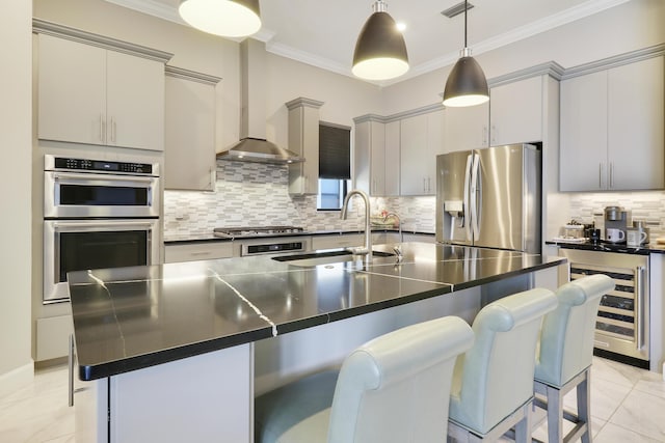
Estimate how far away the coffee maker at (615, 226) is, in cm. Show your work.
Edges: (617, 205), (617, 243)
Actual size ≈ 33.4 cm
Apparent size = 243 − 205 = 38 px
Focal length ≈ 380 px
Distance = focal length × actual size ÷ apparent size = 380 × 33.4 ÷ 38 = 334.0 cm
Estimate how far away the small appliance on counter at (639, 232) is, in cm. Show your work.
Edges: (637, 220), (637, 247)
Actual size ≈ 22.5 cm
Apparent size = 247 − 220 = 27 px
Distance = focal length × actual size ÷ apparent size = 380 × 22.5 ÷ 27 = 316.7 cm
